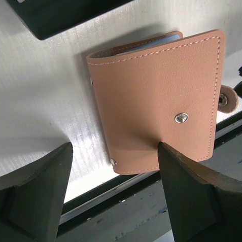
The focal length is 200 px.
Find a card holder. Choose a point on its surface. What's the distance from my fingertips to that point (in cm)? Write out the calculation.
Where the fingertips would meet: at (114, 146), depth: about 14.9 cm
Card holder: at (156, 95), depth: about 12.5 cm
Ahead = object depth - fingertip depth = 12.5 - 14.9 = -2.4 cm
Right of the fingertips: about 2.6 cm
Down from the fingertips: about -3.5 cm
Distance = sqrt(ahead^2 + right^2 + down^2) = sqrt((-2.4)^2 + 2.6^2 + (-3.5)^2) = 5.0 cm
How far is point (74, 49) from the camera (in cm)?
11.9
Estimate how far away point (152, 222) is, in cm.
26.0
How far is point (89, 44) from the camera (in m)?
0.122
